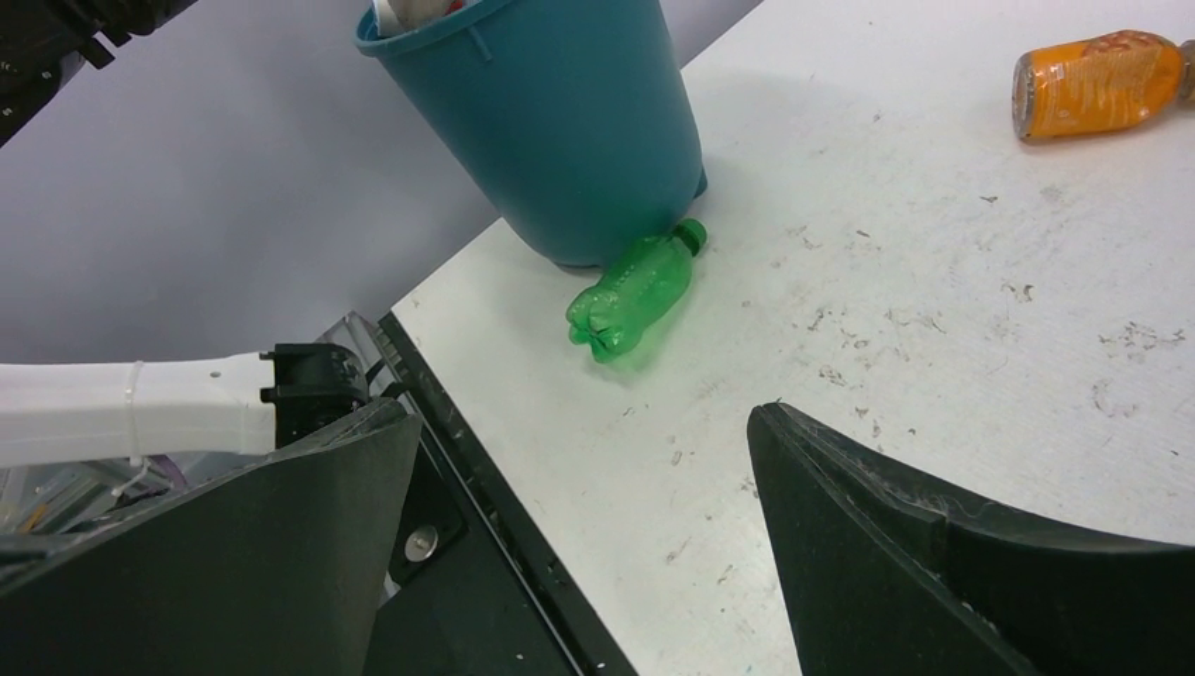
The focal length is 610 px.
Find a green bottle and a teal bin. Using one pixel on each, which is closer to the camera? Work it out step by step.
Green bottle: pixel (620, 306), depth ≈ 47.5 cm
Teal bin: pixel (541, 83), depth ≈ 43.1 cm
Depths: 43.1 < 47.5
Answer: teal bin
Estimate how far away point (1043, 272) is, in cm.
40.5
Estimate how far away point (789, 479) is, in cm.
12.2
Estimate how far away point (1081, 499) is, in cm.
31.7
